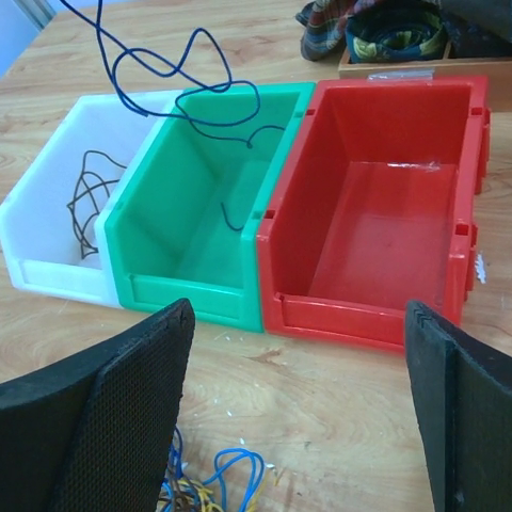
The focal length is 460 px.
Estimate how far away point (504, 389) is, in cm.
7.6
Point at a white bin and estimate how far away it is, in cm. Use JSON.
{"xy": [100, 127], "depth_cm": 43.4}
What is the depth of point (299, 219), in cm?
30.5
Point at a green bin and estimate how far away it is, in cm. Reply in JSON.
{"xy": [181, 223], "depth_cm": 38.1}
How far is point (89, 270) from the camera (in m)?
0.35
